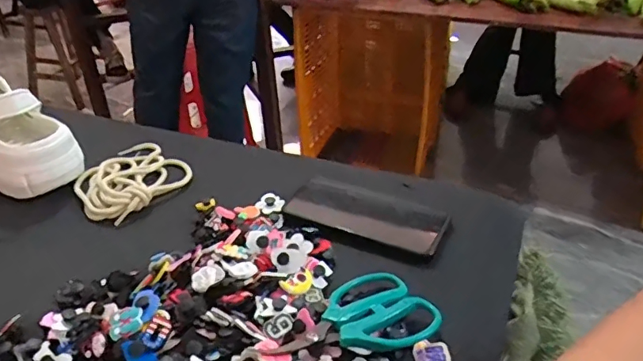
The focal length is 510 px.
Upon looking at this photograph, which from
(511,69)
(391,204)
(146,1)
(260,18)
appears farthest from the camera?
(511,69)

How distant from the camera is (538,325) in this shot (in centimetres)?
73.3

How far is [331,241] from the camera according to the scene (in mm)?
495

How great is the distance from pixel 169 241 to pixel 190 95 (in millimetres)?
1670

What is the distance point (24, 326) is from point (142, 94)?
1315 mm

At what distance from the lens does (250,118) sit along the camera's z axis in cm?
225.7

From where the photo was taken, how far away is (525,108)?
2.596m

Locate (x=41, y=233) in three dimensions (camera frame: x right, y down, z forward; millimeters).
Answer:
(-302, 57, 547)

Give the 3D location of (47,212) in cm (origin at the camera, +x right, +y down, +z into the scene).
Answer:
(-30.6, 3.6, 56.8)

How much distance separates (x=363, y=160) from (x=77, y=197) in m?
1.751

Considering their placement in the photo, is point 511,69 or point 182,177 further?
point 511,69

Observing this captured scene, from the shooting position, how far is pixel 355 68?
200.6 cm

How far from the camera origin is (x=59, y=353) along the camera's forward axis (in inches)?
15.55

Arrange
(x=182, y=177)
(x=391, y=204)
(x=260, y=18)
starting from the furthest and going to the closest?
(x=260, y=18) > (x=182, y=177) > (x=391, y=204)

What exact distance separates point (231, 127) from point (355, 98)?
0.629 metres

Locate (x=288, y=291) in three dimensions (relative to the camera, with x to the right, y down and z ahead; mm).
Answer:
(-28, 95, 433)

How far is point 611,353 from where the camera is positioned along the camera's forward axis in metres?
0.274

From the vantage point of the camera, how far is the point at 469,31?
9.054ft

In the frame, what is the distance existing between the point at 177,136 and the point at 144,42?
1008 millimetres

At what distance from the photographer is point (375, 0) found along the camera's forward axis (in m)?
1.744

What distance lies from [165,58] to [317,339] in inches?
54.80

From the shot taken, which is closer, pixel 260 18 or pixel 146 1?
pixel 146 1

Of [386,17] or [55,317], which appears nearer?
[55,317]
